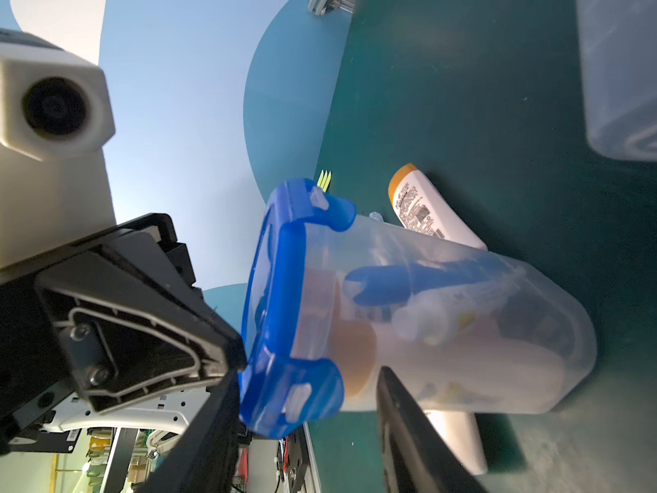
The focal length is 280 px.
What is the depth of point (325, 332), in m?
0.087
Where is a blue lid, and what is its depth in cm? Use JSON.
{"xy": [275, 375], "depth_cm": 8.4}
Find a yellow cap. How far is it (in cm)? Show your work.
Pixel: (393, 185)
Opposite edges: (388, 194), (411, 164)
Size in the image = sqrt((411 - 388)^2 + (194 - 164)^2) = 38 px
True size ≈ 3.3 cm
Distance = focal length * true size / size in the image = 280 * 3.3 / 38 = 24.3 cm
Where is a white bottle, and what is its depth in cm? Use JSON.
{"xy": [423, 211], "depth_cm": 21.2}
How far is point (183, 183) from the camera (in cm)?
65.7
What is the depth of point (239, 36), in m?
0.603
